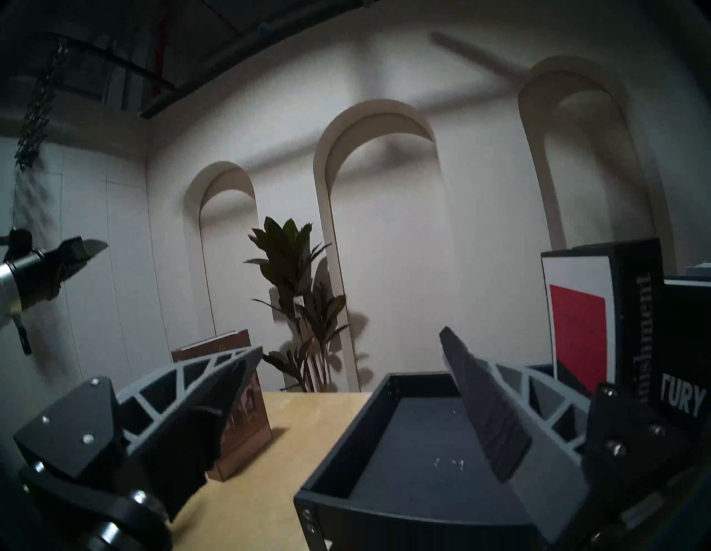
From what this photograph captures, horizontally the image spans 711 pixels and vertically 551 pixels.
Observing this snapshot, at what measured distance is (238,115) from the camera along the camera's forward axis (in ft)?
6.395

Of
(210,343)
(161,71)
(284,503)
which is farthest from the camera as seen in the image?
(161,71)

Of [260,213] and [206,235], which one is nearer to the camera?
[260,213]

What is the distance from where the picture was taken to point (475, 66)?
1.398m

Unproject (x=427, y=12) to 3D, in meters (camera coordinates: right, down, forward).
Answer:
(0.496, -1.730, 1.456)

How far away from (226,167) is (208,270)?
2.960ft

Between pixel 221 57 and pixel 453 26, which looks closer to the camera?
pixel 453 26

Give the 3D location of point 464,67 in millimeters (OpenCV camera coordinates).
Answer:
(671, -1240, 1418)

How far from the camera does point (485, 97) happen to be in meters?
1.395

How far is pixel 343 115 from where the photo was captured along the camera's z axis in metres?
1.710

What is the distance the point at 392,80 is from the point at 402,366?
73.20 inches

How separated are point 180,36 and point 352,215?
3.902 metres

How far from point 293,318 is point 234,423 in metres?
1.230

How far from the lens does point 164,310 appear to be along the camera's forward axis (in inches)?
89.93

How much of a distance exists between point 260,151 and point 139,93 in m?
2.580

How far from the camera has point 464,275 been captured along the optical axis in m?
1.491

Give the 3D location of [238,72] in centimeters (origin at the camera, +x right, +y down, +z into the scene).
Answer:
(-92.0, -165.1, 194.6)

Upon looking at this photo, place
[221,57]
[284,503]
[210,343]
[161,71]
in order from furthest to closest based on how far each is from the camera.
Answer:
[161,71], [221,57], [210,343], [284,503]

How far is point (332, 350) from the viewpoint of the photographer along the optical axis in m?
1.781

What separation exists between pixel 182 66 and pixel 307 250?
3684 millimetres

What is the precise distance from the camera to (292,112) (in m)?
1.799

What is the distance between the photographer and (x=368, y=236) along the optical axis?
6.111 ft

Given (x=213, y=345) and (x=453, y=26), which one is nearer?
(x=213, y=345)
